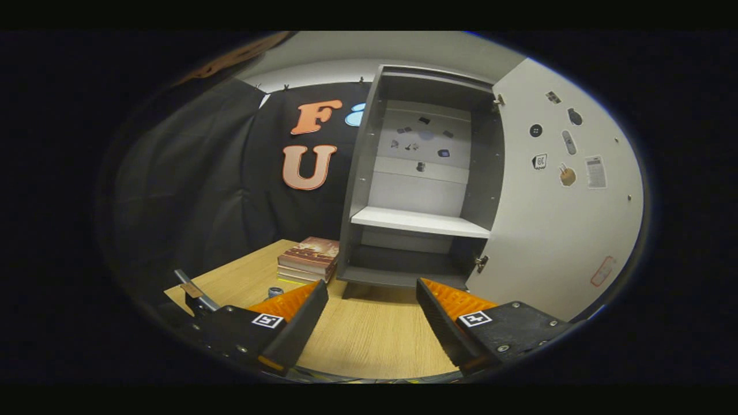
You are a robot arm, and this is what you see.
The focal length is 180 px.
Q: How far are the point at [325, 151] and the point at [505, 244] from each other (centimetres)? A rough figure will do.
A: Around 96 centimetres, point to point.
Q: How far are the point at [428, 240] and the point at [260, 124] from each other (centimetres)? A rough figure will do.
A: Around 131 centimetres, point to point.
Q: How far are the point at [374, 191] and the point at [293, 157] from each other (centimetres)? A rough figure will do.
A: Around 59 centimetres, point to point.
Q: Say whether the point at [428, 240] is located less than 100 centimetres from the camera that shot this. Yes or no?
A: Yes.
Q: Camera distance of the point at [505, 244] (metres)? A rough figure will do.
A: Maybe 0.32 metres.
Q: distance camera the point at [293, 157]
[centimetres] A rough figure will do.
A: Close to 90 centimetres.
